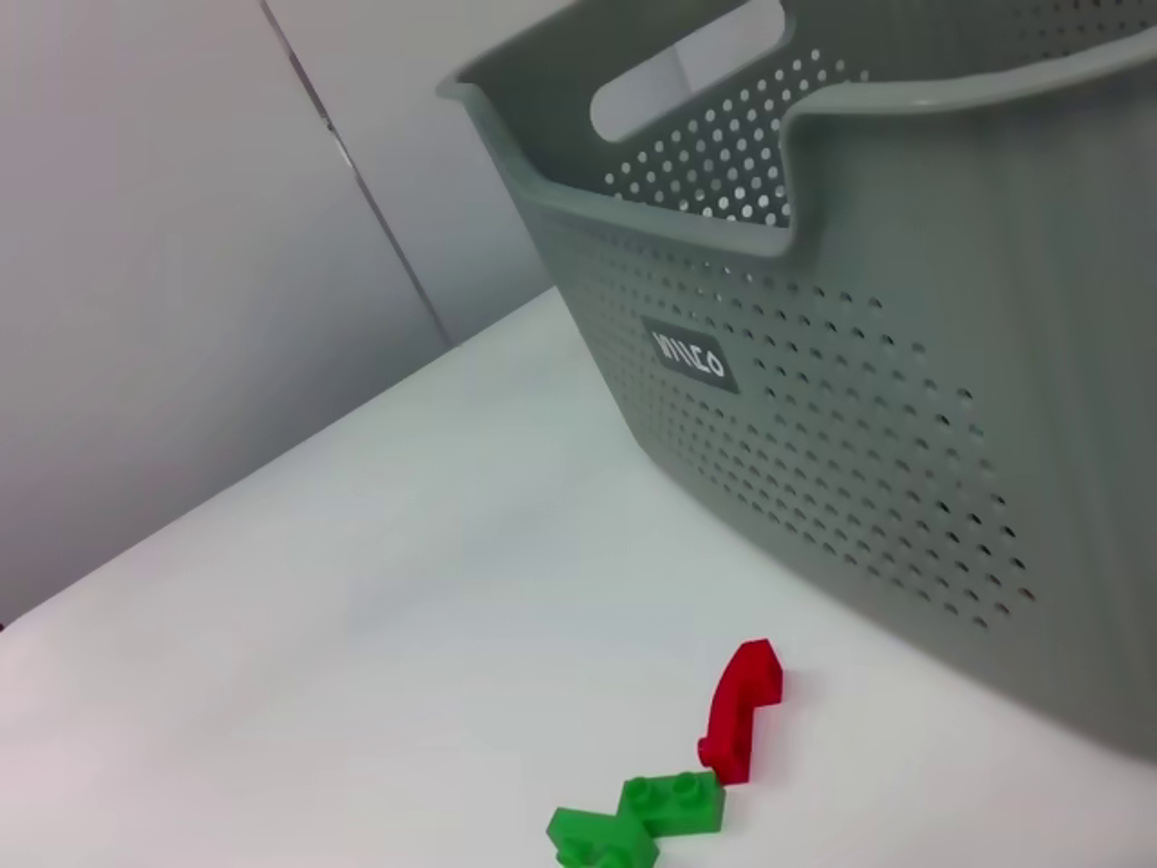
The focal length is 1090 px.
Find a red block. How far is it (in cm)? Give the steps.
Pixel: (738, 709)
Edge pixels: (715, 774), (770, 642)
Apparent size = sqrt((770 - 715)^2 + (774 - 642)^2) = 143 px
Real size ≈ 4.8 cm
Depth = focal length * real size / apparent size = 1090 * 4.8 / 143 = 36.6 cm
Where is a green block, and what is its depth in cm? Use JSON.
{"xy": [635, 807], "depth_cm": 34.5}
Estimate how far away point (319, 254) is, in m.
0.796
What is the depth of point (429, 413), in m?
0.694
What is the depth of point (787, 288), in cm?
28.6
